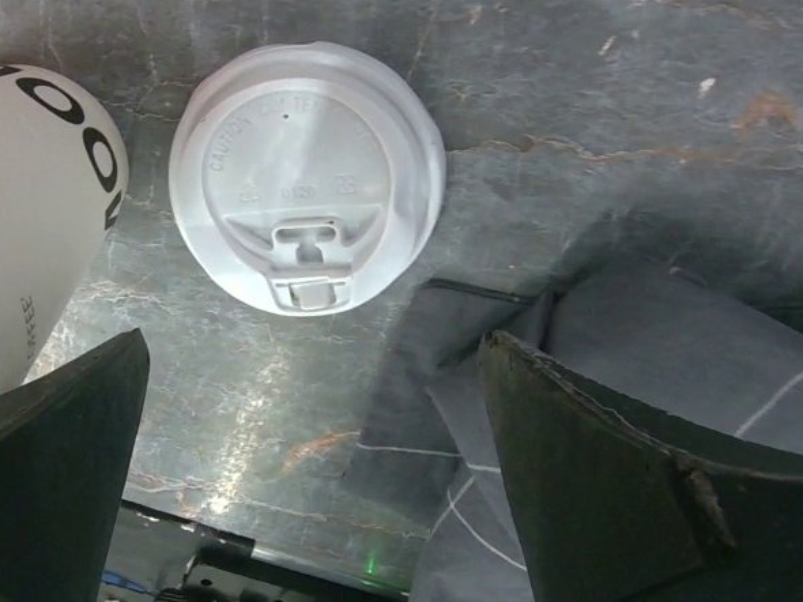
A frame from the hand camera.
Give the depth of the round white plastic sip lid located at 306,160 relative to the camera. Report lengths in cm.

17.7 cm, roughly.

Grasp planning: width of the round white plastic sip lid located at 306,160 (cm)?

Approximately 8.6 cm.

